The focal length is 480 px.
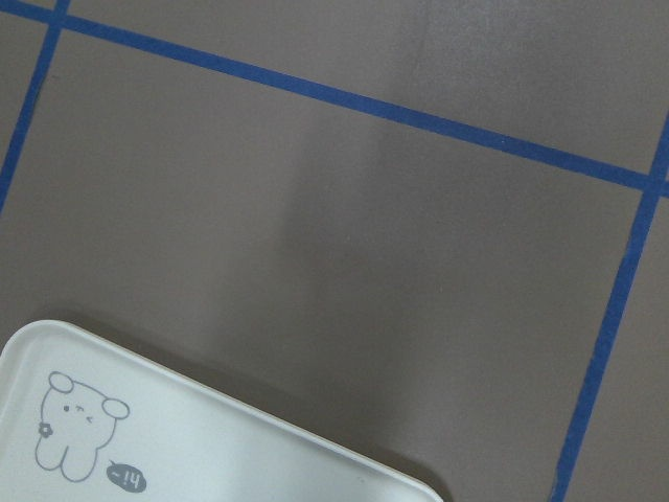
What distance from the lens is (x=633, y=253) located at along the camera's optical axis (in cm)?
28.9

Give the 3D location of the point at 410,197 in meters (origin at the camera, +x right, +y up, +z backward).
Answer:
(0.048, 0.033, -0.303)

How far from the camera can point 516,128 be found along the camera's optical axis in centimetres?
29.8

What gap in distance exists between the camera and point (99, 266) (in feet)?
1.059

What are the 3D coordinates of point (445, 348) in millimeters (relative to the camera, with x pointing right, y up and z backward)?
(69, -62, -299)

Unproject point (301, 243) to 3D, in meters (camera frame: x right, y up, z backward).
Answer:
(-0.021, 0.004, -0.310)

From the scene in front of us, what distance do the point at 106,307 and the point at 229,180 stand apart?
11.9cm

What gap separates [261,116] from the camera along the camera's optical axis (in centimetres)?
31.4

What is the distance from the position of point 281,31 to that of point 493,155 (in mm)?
158

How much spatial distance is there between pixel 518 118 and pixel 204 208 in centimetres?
20.7

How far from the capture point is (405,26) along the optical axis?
306 millimetres

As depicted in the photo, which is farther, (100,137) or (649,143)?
(100,137)

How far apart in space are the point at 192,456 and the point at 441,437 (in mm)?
159

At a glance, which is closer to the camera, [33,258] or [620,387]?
[620,387]

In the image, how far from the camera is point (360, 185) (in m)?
0.307

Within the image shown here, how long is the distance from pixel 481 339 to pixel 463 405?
4.2 centimetres

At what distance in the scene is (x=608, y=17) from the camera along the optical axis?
0.964 ft

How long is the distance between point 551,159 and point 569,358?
0.398 feet

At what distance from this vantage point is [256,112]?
1.031 feet

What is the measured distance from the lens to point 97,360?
31.8 centimetres

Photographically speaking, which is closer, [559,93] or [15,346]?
[559,93]
